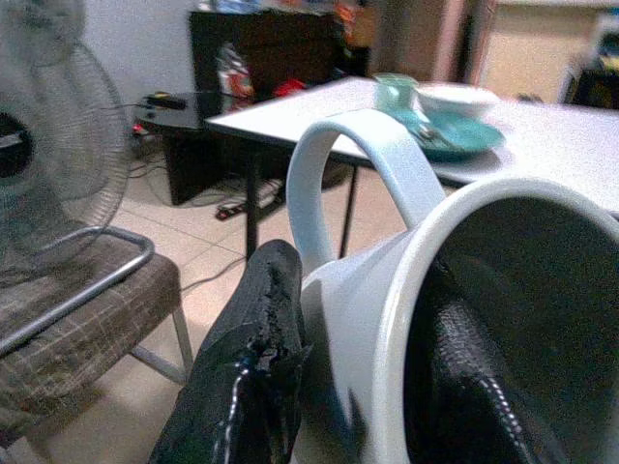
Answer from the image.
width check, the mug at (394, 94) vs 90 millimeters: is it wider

no

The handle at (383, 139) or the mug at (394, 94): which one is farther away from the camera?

the mug

